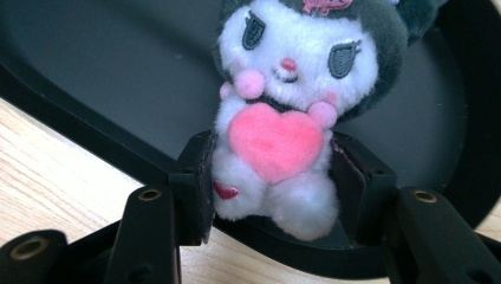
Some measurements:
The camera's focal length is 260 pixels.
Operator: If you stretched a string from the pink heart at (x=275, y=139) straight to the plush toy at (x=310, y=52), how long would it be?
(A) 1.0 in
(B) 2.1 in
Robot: (A)
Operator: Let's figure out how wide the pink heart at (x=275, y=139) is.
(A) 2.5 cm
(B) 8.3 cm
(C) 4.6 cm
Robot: (A)
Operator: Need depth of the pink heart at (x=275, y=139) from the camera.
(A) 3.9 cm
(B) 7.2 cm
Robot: (B)
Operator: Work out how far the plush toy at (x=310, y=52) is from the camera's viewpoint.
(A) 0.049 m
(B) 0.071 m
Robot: (B)
